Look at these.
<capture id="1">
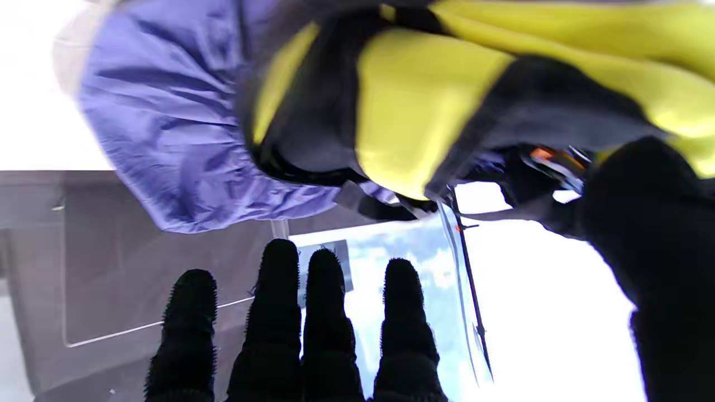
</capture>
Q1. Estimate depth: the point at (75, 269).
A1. 40.2 cm.

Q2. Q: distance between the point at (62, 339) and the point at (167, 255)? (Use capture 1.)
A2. 15.2 cm.

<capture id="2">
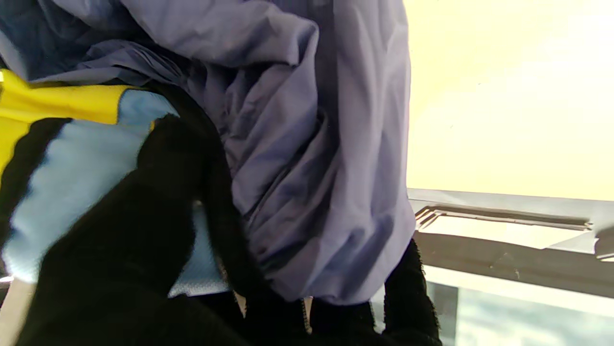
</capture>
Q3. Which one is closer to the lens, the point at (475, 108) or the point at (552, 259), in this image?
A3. The point at (475, 108).

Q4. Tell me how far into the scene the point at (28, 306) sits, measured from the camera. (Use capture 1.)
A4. 37.0 cm.

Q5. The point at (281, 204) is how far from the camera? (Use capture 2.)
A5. 9.0 cm.

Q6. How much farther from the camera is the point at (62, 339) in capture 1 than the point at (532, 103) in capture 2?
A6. 19.6 cm.

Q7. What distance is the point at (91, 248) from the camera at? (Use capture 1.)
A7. 41.6 cm.

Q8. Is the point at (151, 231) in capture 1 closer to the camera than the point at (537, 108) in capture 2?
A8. No.

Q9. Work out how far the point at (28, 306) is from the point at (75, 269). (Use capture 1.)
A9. 6.0 cm.

